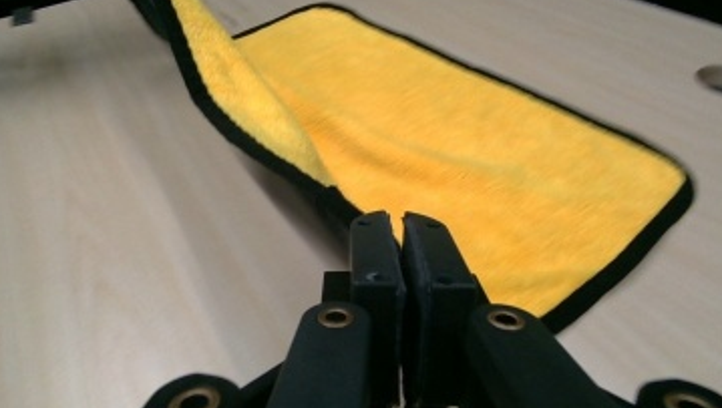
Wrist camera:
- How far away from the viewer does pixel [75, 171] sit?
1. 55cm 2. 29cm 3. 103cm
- 2. 29cm
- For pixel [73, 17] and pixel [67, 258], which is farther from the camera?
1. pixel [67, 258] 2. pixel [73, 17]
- 2. pixel [73, 17]
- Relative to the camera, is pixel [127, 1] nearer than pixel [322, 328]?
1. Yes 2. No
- 2. No
